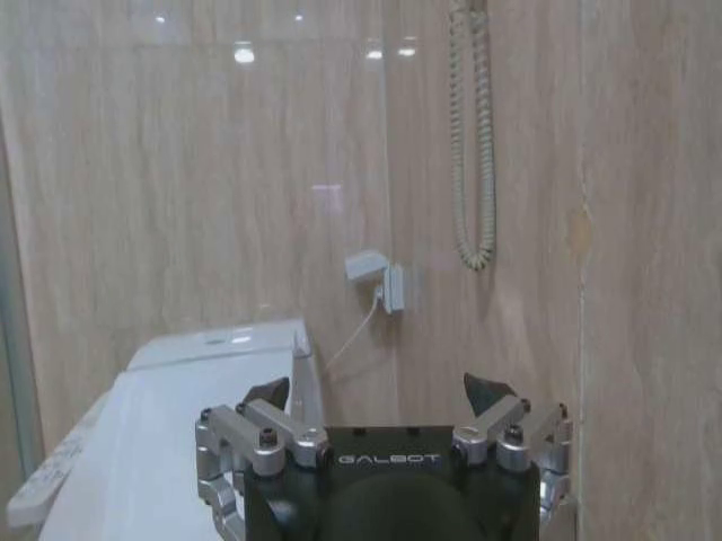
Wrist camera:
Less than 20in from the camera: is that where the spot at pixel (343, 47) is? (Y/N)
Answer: N
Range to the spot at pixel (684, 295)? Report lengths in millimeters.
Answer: It's roughly 234mm from the lens.
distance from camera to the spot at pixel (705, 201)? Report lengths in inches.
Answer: It's about 8.6in away.
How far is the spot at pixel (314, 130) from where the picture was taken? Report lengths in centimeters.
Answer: I'd say 105.7cm.
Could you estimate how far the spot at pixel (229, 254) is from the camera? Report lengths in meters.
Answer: 1.046m.
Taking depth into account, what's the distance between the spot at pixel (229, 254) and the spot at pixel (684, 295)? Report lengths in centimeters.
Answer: About 101.0cm.
